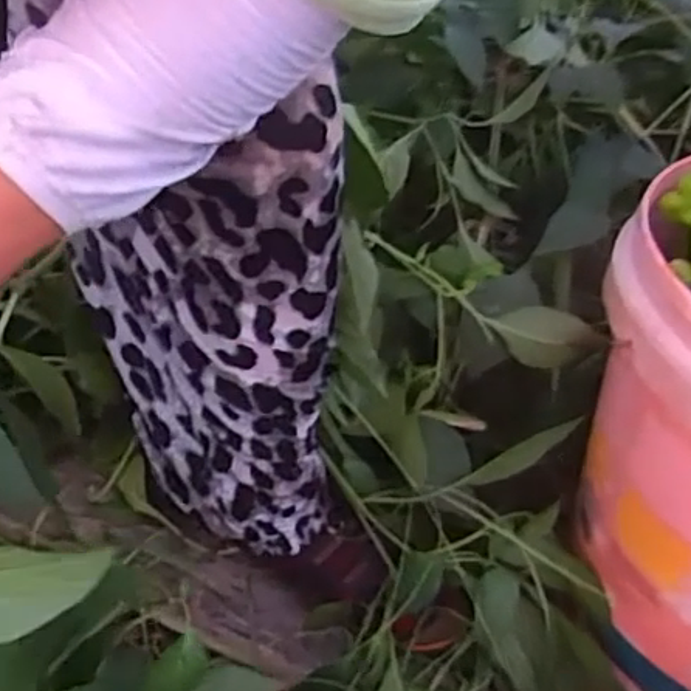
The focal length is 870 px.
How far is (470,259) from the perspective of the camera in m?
0.666

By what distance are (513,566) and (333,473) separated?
15.0 cm

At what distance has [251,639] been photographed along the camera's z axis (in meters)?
0.679

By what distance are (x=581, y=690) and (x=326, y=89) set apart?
44.2cm

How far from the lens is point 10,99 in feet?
0.968

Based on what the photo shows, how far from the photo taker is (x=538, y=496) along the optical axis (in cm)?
71.0

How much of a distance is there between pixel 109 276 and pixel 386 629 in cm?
31.3

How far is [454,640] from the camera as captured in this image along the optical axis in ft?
2.065

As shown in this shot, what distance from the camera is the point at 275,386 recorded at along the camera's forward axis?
22.15 inches

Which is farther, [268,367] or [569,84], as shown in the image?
[569,84]

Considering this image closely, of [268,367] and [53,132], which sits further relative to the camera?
[268,367]

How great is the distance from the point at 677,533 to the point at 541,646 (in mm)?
138

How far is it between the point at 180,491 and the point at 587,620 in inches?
12.47

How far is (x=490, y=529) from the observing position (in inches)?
23.84

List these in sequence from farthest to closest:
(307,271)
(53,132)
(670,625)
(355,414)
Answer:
(355,414) > (670,625) > (307,271) > (53,132)

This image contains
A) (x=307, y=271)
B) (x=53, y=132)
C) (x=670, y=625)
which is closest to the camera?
(x=53, y=132)

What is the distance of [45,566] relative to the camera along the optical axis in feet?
0.892

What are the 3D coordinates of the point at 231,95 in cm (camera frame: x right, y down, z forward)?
(-4.3, -9.4, 32.5)

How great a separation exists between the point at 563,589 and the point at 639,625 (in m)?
0.060

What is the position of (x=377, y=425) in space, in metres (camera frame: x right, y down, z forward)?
(0.023, 0.059, 0.638)

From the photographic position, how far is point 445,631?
0.634 metres

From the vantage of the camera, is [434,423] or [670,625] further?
[434,423]

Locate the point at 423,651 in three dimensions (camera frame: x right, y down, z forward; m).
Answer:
(0.056, 0.223, 0.632)
